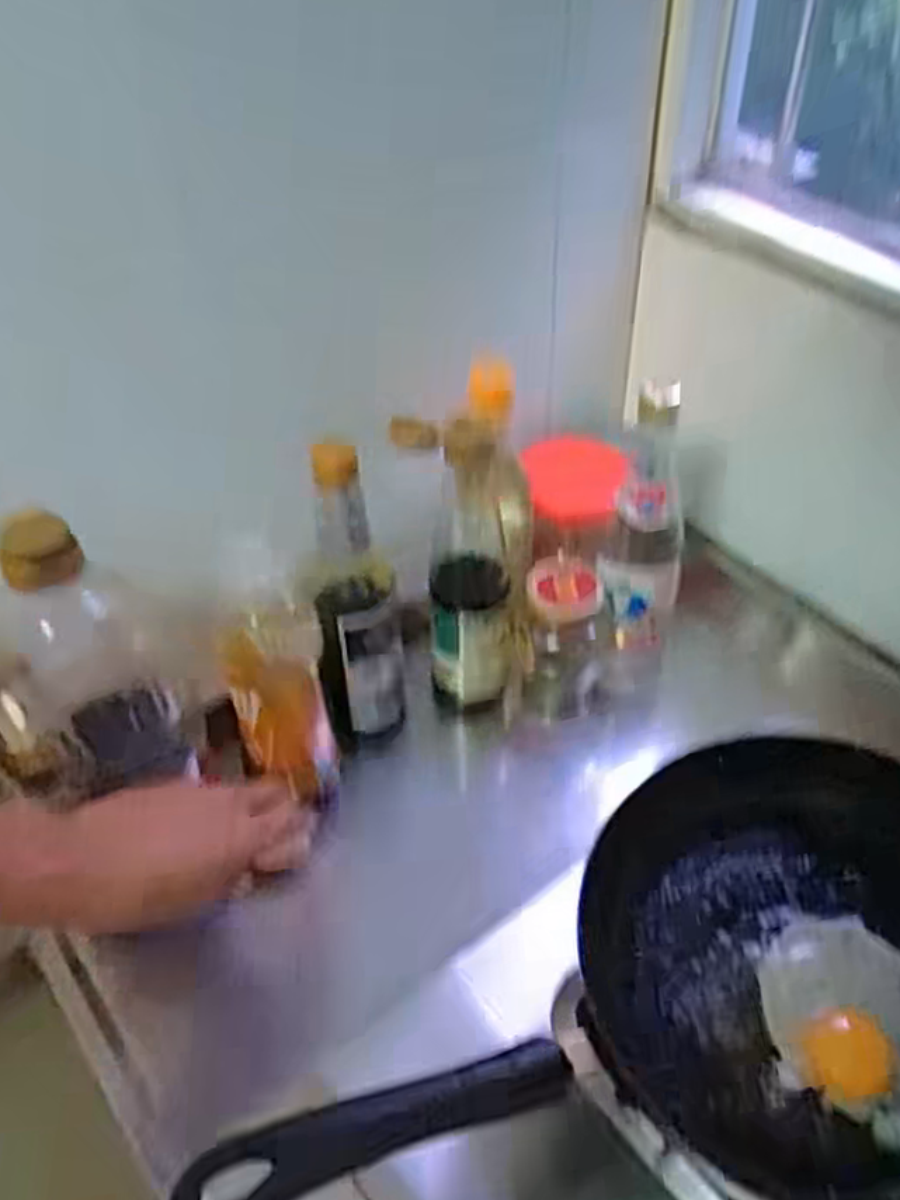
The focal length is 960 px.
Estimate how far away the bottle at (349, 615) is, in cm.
67.8
